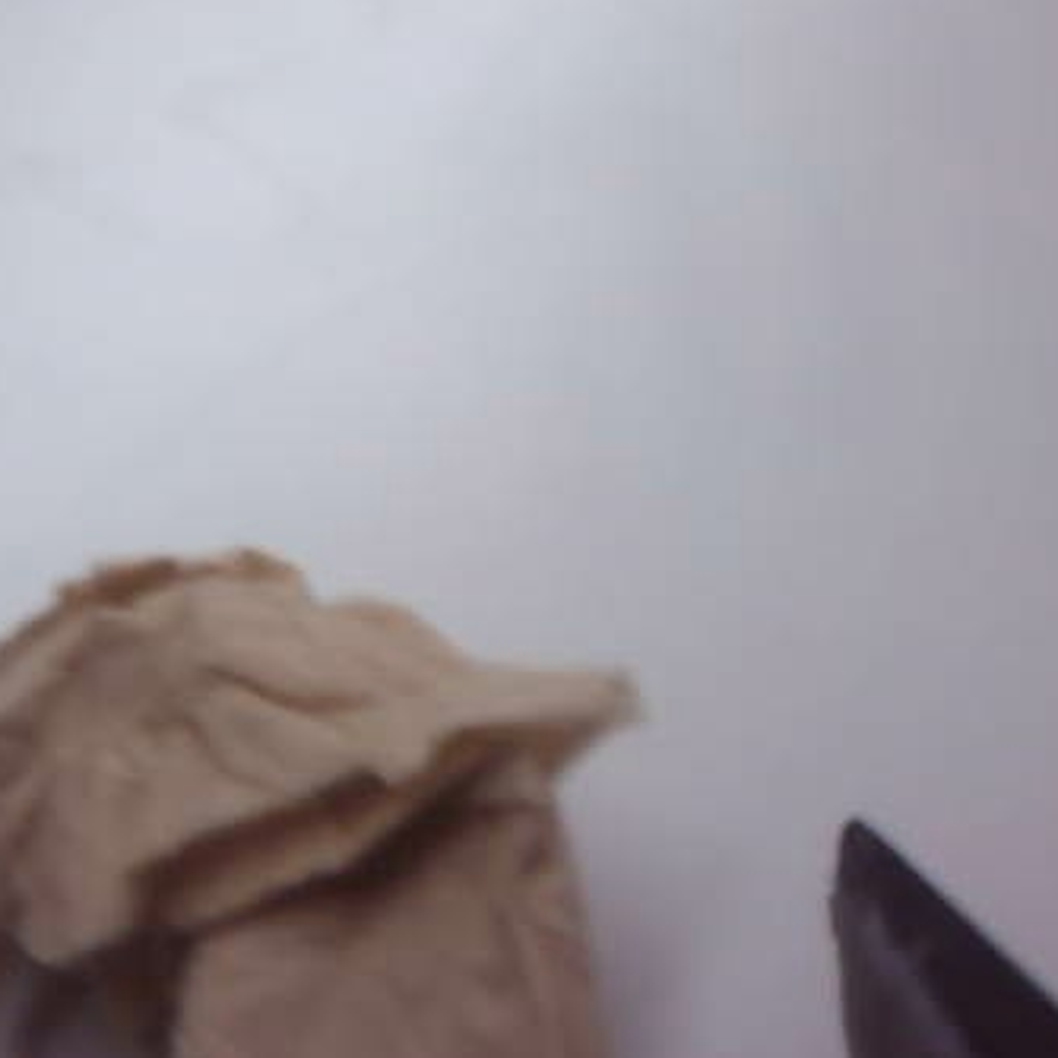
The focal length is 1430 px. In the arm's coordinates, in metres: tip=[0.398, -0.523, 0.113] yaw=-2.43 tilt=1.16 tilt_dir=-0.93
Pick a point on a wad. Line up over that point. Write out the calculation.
Wad: at (261, 777)
Spot straight below the gripper: (235, 989)
Error right in the picture: about 0.000 m
Error up in the picture: about 0.016 m
Picture right, in the arm's axes = (cos(yaw), sin(yaw)) = (cos(-2.43), sin(-2.43)) = (-0.757, -0.653)
Picture up, in the arm's axes = (-sin(yaw), cos(yaw)) = (0.653, -0.757)
Move = error right * picture right + error up * picture up = 0.000 * (-0.757, -0.653) + 0.016 * (0.653, -0.757) = (0.010, -0.012) m
Goal = tip + move = (0.398, -0.523) + (0.010, -0.012) = (0.408, -0.535) m
Distance to move = sqrt(0.010^2 + (-0.012)^2) = 0.016 m
Lined up already (within 0.02 m)? 0.016 < 0.02, so yes
